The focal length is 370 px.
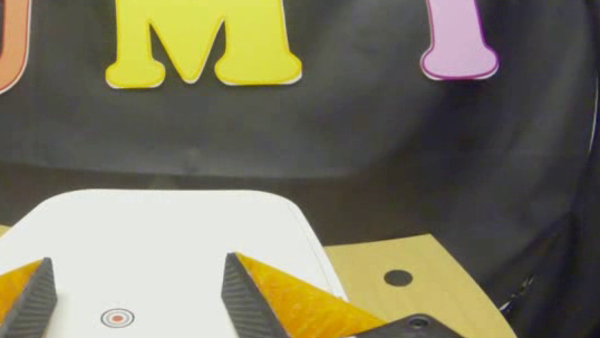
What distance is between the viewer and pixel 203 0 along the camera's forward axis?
53.1cm

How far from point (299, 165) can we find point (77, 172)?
1.428 feet

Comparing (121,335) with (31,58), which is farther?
(31,58)

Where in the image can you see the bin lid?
(182,239)

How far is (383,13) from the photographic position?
0.566 m

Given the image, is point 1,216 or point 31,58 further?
point 1,216

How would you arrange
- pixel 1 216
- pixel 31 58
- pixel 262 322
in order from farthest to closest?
pixel 1 216 → pixel 31 58 → pixel 262 322

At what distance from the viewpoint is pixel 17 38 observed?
1.628ft

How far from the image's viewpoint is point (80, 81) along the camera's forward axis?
550 millimetres

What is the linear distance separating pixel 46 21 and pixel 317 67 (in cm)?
53.2

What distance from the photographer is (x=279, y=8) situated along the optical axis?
0.552 metres

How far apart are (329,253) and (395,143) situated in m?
0.269

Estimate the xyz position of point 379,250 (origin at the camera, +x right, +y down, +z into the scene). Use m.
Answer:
(0.183, 0.192, 0.730)

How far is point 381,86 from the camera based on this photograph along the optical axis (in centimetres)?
60.5

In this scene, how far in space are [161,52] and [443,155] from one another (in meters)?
0.578

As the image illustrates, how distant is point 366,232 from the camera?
2.384 ft

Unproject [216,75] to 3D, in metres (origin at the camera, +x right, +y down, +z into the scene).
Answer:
(-0.139, -0.183, 0.582)

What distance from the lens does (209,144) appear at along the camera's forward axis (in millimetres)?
622
